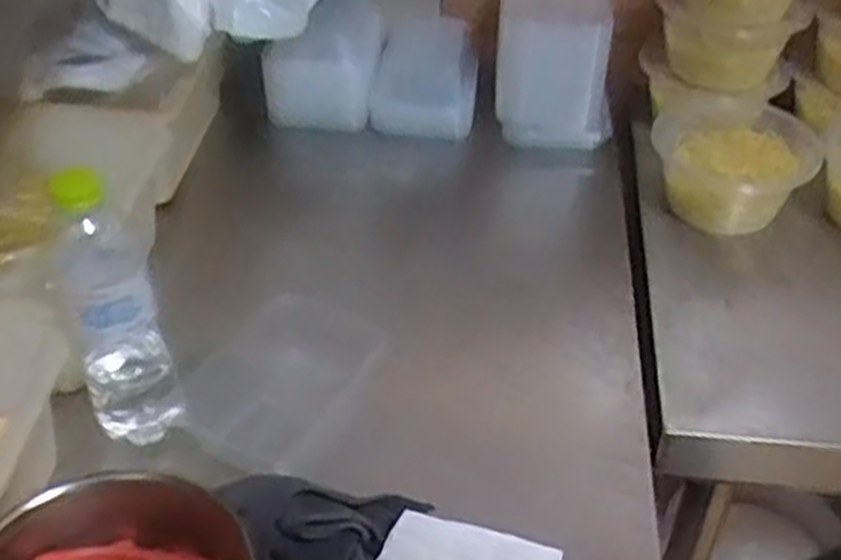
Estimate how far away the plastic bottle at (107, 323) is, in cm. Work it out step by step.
Edge pixels: (75, 168), (146, 446)
True size ≈ 20.9 cm
Size in pixels = √((146 − 75)² + (446 − 168)²) = 287 px
Focal length ≈ 950 px
Depth = focal length × true size ÷ size in pixels = 950 × 20.9 ÷ 287 = 69.2 cm
